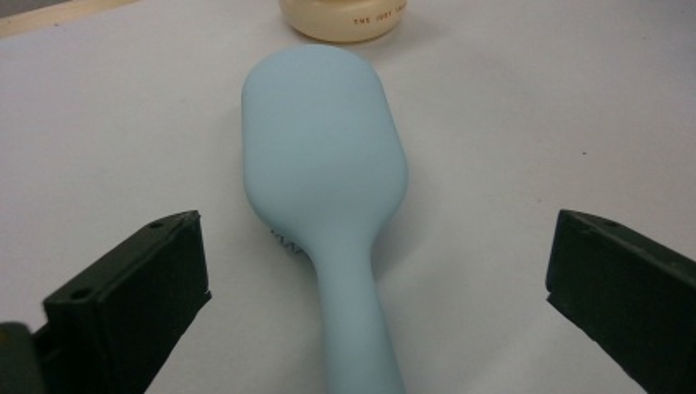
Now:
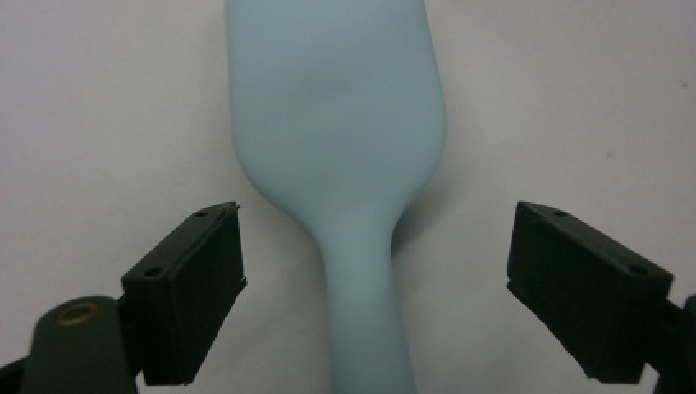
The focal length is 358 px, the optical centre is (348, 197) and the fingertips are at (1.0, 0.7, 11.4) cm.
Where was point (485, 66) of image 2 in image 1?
[436, 143]
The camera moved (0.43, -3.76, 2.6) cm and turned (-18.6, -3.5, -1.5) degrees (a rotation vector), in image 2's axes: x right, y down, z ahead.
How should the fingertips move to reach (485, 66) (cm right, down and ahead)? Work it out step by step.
Same point in image 1: (436, 143)
Lens distortion: small
Corrected for the turn = (436, 143) rotated by (18.6, 3.5, 1.5) degrees = (474, 14)
Disparity in y = 14 − 66 = -52 px
Pixels from centre = 14 − 197 = -183 px
Depth = (focal length × move down − pixels from centre × move ahead) / disparity = (358 × (-3.76) − (-183) × 2.6) / (-52) = (-1346.08 − (-475.8)) / (-52) = -870.28 / (-52) = 16.7 cm
Right of the camera = (x − centre x) × depth / focal length = (485 − 348) × 16.7 / 358 = 6.4 cm
Down from the camera = (y − centre y) × depth / focal length = (66 − 197) × 16.7 / 358 = -6.1 cm
From the fingertips = (right, down, depth) − fingertips = (6.4, -6.1, 16.7) − (1.0, 0.7, 11.4) = (5.4, -6.8, 5.3) cm
Is that point where the fingertips would close? no
